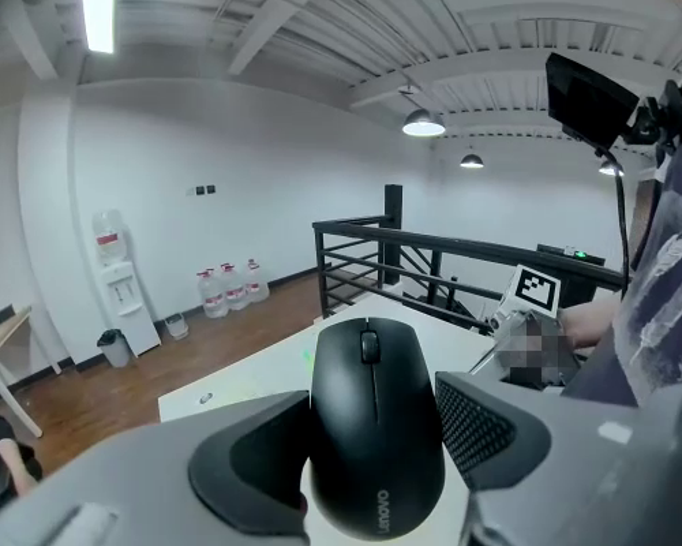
Please report the distance between the lens and point (359, 145). (Unit: centimetres)
331 cm

Give the pixel coordinates of a black computer mouse. If it isn't there, say "can't see it".
(374, 419)

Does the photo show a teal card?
no

Point (341, 438) — depth? (Unit: centimetres)
8 cm

